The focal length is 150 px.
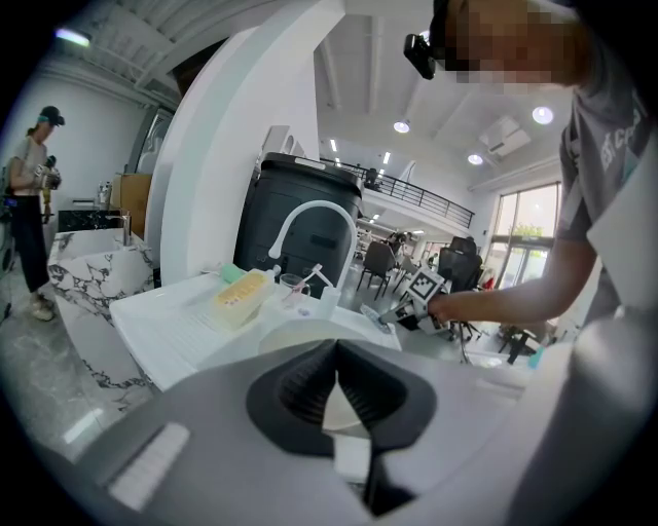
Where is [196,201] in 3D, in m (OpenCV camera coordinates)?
(-0.424, -0.193, 0.380)

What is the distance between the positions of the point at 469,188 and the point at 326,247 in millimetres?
7523

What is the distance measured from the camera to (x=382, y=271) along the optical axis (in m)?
2.094

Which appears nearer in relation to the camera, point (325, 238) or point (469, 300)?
point (469, 300)

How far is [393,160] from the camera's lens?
5.123 meters

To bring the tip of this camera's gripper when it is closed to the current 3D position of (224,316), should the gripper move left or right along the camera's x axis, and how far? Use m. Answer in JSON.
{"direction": "left", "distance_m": 0.286}

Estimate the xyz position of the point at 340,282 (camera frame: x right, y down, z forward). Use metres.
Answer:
(0.028, 0.058, 0.472)

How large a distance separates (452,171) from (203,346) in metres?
7.631

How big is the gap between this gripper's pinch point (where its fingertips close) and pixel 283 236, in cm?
32.6

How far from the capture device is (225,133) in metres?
0.357

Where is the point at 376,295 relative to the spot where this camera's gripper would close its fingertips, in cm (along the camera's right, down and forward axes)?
(67.4, 43.7, 216.1)

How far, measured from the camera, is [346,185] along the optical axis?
25.92 inches

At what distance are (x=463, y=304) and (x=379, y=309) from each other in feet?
6.038

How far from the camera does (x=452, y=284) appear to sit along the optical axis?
1.582 m

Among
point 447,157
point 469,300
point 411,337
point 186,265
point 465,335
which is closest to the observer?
point 469,300

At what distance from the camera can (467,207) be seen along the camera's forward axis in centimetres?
497.9

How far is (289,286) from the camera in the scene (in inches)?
19.19

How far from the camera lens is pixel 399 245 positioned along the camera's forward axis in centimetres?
344.5

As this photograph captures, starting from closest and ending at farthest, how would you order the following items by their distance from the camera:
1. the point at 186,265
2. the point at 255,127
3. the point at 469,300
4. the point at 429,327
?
the point at 469,300
the point at 429,327
the point at 186,265
the point at 255,127

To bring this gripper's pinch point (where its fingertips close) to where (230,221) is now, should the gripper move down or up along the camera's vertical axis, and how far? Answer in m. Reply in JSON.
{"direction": "up", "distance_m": 0.225}

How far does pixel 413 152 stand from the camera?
4.646 m

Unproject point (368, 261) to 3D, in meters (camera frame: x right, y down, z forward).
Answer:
(0.538, -0.024, 2.226)

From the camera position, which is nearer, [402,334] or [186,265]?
[186,265]

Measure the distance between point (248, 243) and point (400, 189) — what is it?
6288 mm

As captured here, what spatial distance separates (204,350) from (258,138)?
0.750m

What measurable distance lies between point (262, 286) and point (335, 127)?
6608 mm
